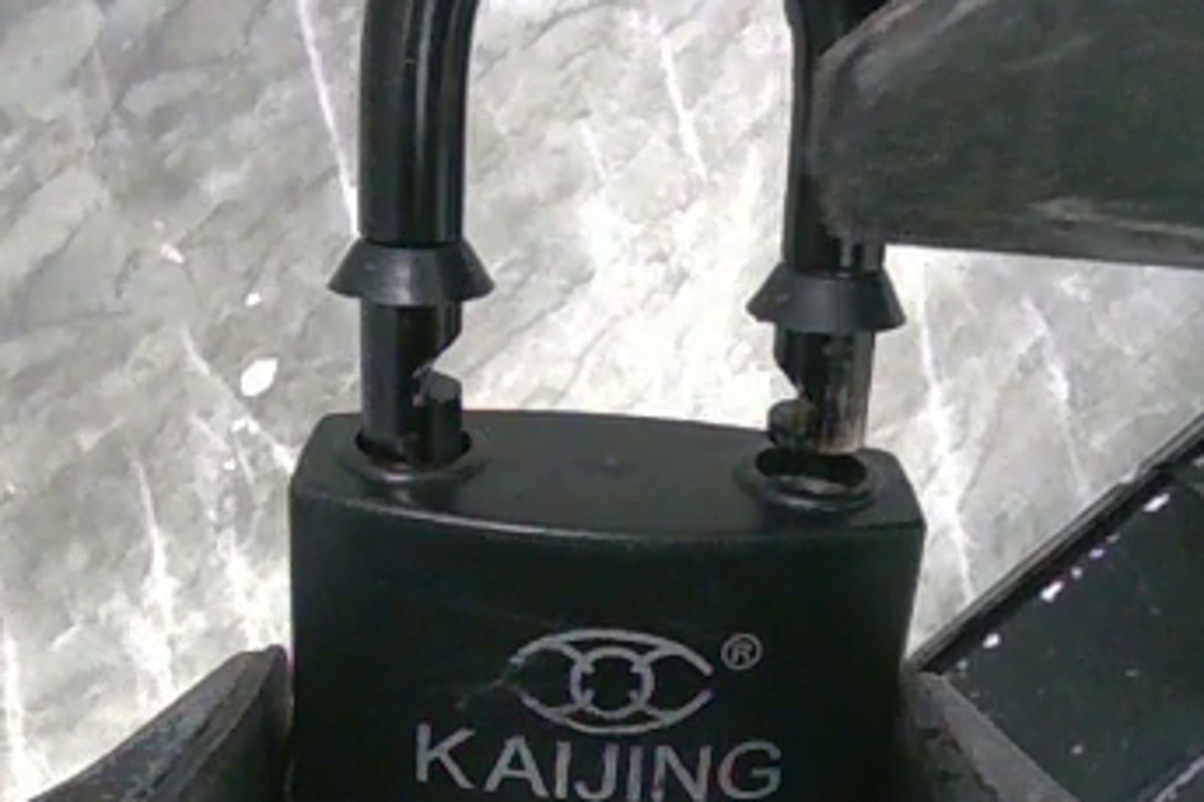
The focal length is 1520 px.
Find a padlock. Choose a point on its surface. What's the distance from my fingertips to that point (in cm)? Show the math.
Where the fingertips would meet: pixel (606, 699), depth: about 14.9 cm
Padlock: pixel (603, 590), depth: about 11.7 cm
Ahead = object depth - fingertip depth = 11.7 - 14.9 = -3.2 cm
Right of the fingertips: about 0.1 cm
Down from the fingertips: about -1.2 cm
Straight-line distance = sqrt(ahead^2 + right^2 + down^2) = sqrt((-3.2)^2 + 0.1^2 + (-1.2)^2) = 3.4 cm
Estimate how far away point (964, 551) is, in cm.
36.0
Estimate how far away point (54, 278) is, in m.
0.285
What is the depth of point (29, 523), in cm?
28.4
